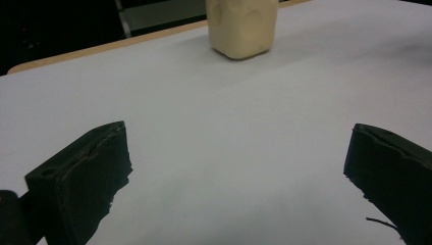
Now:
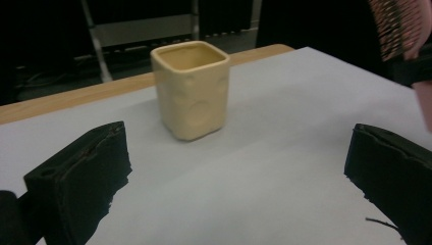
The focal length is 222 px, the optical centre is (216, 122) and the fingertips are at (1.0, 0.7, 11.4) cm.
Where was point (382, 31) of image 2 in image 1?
out of view
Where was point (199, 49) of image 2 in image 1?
out of view
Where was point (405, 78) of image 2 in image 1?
out of view
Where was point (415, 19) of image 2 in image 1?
out of view
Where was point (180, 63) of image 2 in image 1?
out of view
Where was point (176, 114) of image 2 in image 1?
[230, 27]
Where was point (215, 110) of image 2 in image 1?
[265, 24]
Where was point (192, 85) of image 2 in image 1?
out of view
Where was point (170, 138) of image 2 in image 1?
[221, 60]
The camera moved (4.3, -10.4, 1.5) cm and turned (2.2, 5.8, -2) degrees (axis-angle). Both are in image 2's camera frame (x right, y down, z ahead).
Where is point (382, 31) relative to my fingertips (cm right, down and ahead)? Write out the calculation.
In image 1: out of view, so can't triangulate
Estimated depth ≈ 21.3 cm
Right of the camera ≈ 16.2 cm
Down from the camera ≈ -8.9 cm
From the fingertips = (right, down, depth) − fingertips = (16.2, -8.9, 21.3) − (1.0, 0.7, 11.4) = (15.2, -9.6, 9.9) cm
Between the fingers? no
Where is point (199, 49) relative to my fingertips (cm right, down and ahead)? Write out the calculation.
In image 1: out of view, so can't triangulate
Estimated depth ≈ 31.7 cm
Right of the camera = (x − centre x) × depth / focal length = (199 − 216) × 31.7 / 222 = -2.4 cm
Down from the camera = (y − centre y) × depth / focal length = (49 − 122) × 31.7 / 222 = -10.4 cm
From the fingertips = (right, down, depth) − fingertips = (-2.4, -10.4, 31.7) − (1.0, 0.7, 11.4) = (-3.4, -11.1, 20.3) cm
Between the fingers? no
